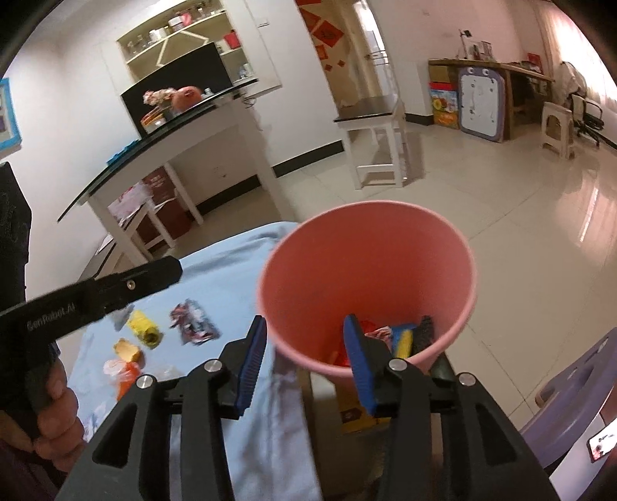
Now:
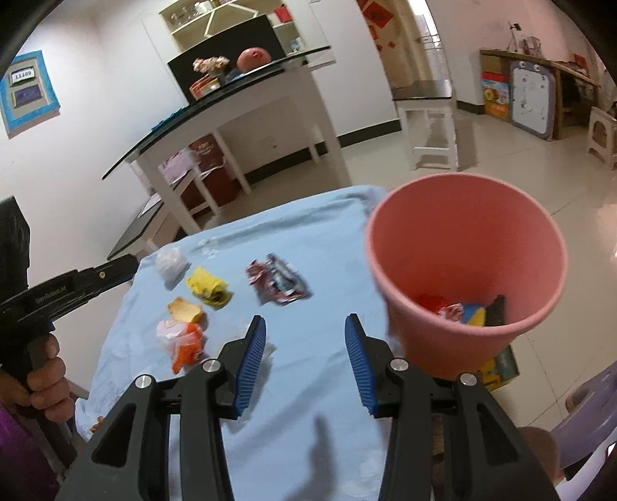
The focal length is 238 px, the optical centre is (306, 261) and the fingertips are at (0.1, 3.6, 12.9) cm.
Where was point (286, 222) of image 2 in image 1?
[206, 266]
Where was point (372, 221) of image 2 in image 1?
[266, 264]
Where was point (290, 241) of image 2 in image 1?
[207, 284]
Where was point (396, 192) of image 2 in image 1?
[297, 230]
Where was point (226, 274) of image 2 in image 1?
[158, 317]
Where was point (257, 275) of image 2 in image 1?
[176, 319]
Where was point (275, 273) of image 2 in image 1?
[190, 316]
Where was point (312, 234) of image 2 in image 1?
[225, 276]
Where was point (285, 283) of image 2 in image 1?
[198, 326]
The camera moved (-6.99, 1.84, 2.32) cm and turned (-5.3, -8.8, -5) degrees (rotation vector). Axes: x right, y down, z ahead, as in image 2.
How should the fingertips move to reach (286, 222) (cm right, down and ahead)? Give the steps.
In image 1: (206, 266)
Lens distortion: too large to triangulate
Depth: about 35.1 cm
Right of the camera: about -3.1 cm
Down from the camera: about -5.8 cm
Offset = (right, down, depth) - fingertips = (-3.1, -5.8, 35.1) - (0.1, 3.6, 12.9) = (-3.2, -9.4, 22.2) cm
If I closed now, would that point be between the fingertips? no
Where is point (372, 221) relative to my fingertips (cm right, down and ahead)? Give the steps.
In image 1: (266, 264)
Lens distortion: small
Corrected for the turn = (266, 264) rotated by (5.3, 8.8, 5) degrees = (304, 240)
Parallax in x = 304 - 372 = -68 px
Pixels from centre = 304 - 306 = -2 px
Depth = (focal length * move right - pixels from centre * move ahead) / parallax = (238 * (-6.99) - (-2) * 2.32) / (-68) = (-1663.62 - (-4.64)) / (-68) = -1658.98 / (-68) = 24.4 cm
Right of the camera: about 7.0 cm
Down from the camera: about -4.3 cm
Offset = (right, down, depth) - fingertips = (7.0, -4.3, 24.4) - (0.1, 3.6, 12.9) = (6.9, -7.9, 11.5) cm
If I closed now, would that point be between the fingertips? no
